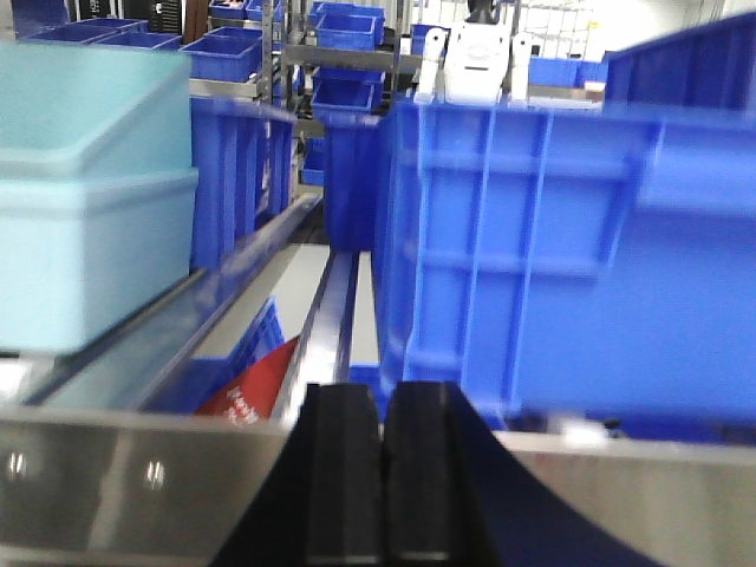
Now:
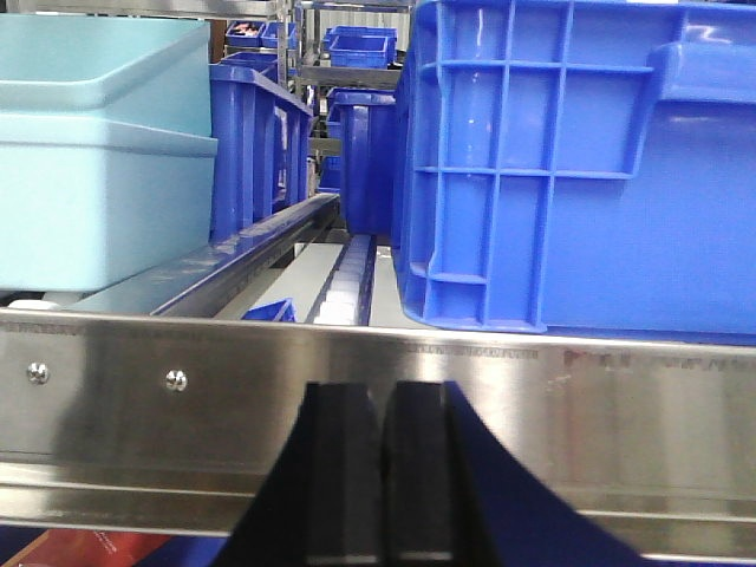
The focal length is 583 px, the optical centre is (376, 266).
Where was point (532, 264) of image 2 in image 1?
[507, 348]
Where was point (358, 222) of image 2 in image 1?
[340, 239]
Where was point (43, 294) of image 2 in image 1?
[18, 355]
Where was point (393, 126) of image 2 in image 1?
[377, 147]
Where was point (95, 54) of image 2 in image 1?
[72, 82]
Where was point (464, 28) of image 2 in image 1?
[445, 131]
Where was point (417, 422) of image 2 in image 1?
on the gripper
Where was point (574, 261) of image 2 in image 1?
[548, 347]
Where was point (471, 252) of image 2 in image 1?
[448, 335]
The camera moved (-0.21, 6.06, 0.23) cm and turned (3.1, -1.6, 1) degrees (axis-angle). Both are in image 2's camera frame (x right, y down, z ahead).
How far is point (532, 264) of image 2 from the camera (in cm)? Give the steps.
Match in image 1: (507, 348)
Lens distortion: small
With the camera's turn undone = (507, 348) rotated by (-3.1, 1.6, -1) degrees = (527, 379)
Parallax in y = 379 − 264 = 115 px
Pixels from centre = 379 − 266 = 113 px
Depth = (focal length × move down − pixels from centre × move ahead) ÷ parallax = (583 × 6.06 − 113 × 0.23) ÷ 115 = (3532.98 − 25.99) ÷ 115 = 3506.99 ÷ 115 = 30.5 cm
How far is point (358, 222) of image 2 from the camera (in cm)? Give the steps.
Match in image 1: (340, 239)
Lens distortion: small
With the camera's turn undone = (340, 239) rotated by (-3.1, 1.6, -1) degrees = (356, 271)
Parallax in y = 271 − 222 = 49 px
Pixels from centre = 271 − 266 = 5 px
Depth = (focal length × move down − pixels from centre × move ahead) ÷ parallax = (583 × 6.06 − 5 × 0.23) ÷ 49 = (3532.98 − 1.15) ÷ 49 = 3531.83 ÷ 49 = 72.1 cm
